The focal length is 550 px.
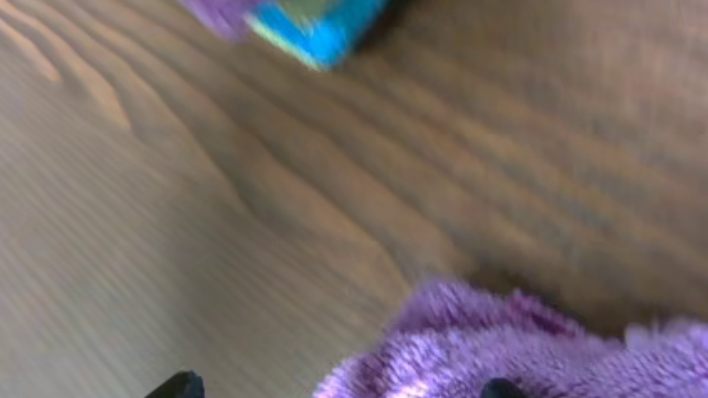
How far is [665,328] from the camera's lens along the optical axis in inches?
5.16

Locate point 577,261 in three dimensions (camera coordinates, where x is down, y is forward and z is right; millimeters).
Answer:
(16, 144, 59)

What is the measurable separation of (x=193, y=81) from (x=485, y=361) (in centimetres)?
16.5

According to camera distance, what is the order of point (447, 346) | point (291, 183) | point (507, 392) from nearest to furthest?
point (507, 392) < point (447, 346) < point (291, 183)

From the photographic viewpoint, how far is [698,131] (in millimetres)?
142

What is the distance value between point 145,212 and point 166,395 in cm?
14.4

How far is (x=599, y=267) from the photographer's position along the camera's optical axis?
0.463 ft

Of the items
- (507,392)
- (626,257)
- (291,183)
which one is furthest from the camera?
(291,183)

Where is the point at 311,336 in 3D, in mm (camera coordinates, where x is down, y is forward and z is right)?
(43, 167, -13)

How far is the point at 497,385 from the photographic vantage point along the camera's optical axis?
89mm

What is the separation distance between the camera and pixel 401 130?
177 millimetres

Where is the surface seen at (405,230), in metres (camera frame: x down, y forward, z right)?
(0.010, 0.166, 0.015)

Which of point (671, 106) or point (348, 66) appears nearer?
point (671, 106)

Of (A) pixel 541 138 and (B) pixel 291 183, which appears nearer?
(A) pixel 541 138

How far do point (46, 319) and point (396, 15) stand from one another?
0.595ft

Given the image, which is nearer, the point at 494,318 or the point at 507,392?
the point at 507,392

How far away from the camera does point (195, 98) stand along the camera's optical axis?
220 millimetres

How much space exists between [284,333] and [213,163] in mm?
72

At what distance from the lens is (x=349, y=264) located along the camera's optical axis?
0.556 ft

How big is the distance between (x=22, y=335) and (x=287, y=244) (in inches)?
5.03

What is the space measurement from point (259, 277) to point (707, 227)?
0.422 ft

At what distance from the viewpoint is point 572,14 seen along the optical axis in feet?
0.545

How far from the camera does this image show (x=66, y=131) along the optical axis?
0.247 m
